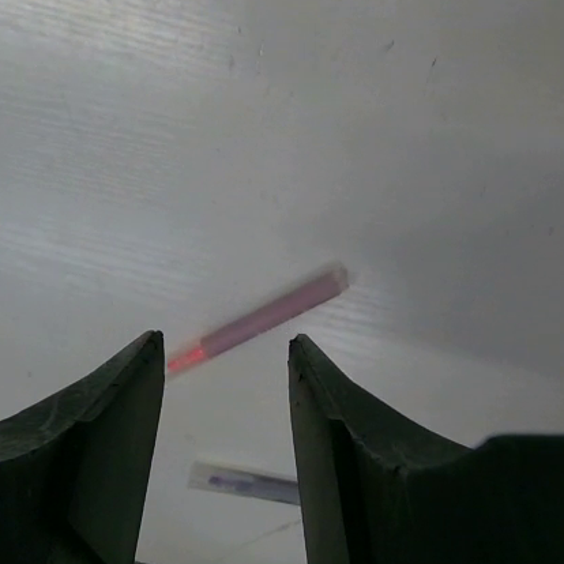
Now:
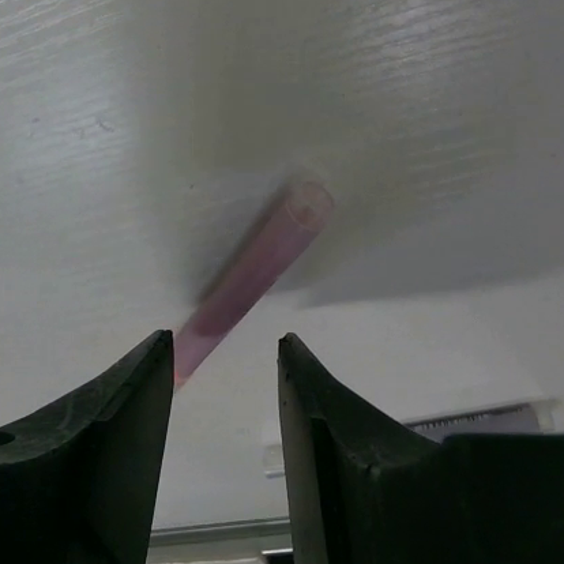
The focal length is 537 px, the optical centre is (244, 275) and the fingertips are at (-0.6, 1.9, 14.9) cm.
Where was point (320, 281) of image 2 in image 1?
[328, 327]
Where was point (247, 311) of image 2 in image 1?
[247, 340]
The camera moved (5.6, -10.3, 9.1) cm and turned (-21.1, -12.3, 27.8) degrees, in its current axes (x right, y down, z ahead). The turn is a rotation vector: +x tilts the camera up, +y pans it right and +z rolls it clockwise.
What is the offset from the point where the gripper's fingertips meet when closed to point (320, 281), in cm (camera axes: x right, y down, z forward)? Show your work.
Same point in image 1: (328, 327)
Lens distortion: small
Without the rotation = (328, 327) rotated by (21.1, 12.3, -27.8) degrees = (422, 48)
Disparity in y = 48 - 281 = -233 px
Pixels from centre = 48 - 275 = -227 px
Depth = (focal length · move down - pixels from centre · move ahead) / disparity = (537 · (-10.3) - (-227) · 9.1) / (-233) = (-5531.1 - (-2065.7)) / (-233) = -3465.4 / (-233) = 14.9 cm
Right of the camera = (x - centre x) · depth / focal length = (320 - 244) · 14.9 / 537 = 2.1 cm
Down from the camera = (y - centre y) · depth / focal length = (281 - 275) · 14.9 / 537 = 0.2 cm
Offset = (right, down, depth) - fingertips = (2.1, 0.2, 14.9) - (-0.6, 1.9, 14.9) = (2.7, -1.7, 0.0) cm
Is that point where the fingertips would close? maybe
